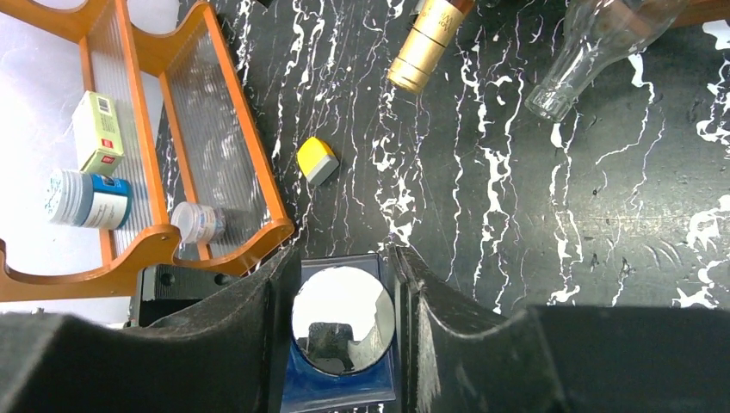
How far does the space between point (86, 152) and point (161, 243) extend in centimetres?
18.9

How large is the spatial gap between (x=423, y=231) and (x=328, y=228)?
131mm

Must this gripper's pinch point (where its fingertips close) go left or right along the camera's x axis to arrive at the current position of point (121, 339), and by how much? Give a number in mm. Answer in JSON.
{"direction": "left", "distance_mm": 19}

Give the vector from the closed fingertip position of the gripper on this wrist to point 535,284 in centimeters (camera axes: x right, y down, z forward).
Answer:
(15.5, 4.7, 17.3)

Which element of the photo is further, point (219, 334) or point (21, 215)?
point (21, 215)

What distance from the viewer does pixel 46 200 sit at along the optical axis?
1.378 ft

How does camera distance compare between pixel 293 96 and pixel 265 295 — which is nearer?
pixel 265 295

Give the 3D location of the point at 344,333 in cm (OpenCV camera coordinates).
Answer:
(-0.6, 3.7, 11.1)

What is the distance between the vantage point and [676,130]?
280mm

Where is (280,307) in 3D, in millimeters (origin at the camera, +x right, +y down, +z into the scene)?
(-24, 27, 103)

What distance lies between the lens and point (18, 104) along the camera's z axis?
0.613 m

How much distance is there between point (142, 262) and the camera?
41.5 cm

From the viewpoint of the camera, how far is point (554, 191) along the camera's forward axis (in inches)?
12.74

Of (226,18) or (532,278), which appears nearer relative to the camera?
(532,278)

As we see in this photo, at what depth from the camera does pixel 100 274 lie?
15.85 inches

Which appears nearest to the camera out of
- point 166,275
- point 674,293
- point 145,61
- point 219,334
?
point 219,334

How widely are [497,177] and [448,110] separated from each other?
92 mm

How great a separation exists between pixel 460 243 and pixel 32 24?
2.413 ft

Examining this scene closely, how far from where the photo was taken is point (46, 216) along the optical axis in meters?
0.410

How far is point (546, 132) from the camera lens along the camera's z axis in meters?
0.335

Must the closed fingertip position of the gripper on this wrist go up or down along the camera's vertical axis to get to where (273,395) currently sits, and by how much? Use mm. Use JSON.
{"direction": "down", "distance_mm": 29}

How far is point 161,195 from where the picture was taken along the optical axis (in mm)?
413

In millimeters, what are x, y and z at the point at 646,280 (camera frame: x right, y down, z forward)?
(212, 53, 278)

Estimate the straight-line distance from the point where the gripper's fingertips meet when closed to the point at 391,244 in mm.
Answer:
265

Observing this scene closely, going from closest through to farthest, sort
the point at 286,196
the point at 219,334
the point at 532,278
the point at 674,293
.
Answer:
the point at 219,334 → the point at 674,293 → the point at 532,278 → the point at 286,196

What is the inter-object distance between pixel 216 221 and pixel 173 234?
15.8 cm

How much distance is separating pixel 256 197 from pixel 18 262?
1.453ft
